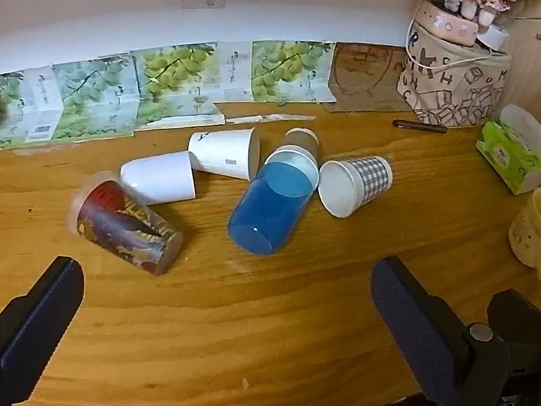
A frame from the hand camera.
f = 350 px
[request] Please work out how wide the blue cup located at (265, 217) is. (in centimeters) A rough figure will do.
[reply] 7
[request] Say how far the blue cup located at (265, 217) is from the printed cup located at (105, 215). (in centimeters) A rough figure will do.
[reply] 17
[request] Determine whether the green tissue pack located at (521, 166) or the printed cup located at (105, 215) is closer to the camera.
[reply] printed cup
